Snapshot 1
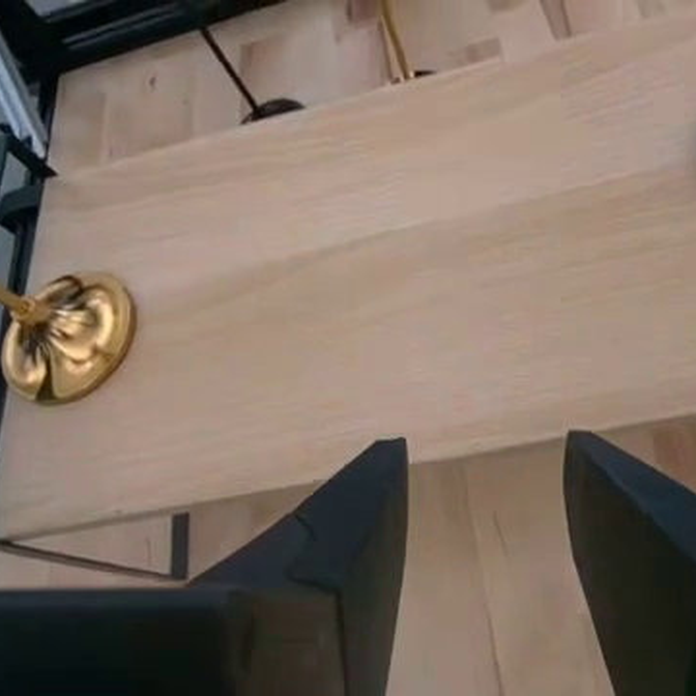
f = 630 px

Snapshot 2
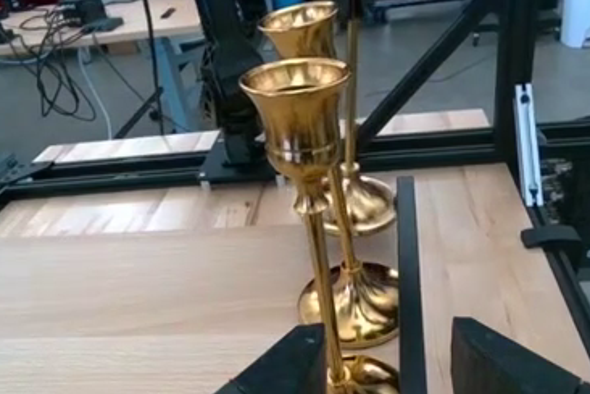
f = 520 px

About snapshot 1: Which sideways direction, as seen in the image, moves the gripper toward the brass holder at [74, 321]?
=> left
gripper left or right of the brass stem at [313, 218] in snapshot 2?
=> right
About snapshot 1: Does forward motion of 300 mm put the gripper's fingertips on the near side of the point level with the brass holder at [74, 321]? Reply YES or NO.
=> NO
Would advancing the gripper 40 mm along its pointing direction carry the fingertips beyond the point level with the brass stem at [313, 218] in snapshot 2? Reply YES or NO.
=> NO
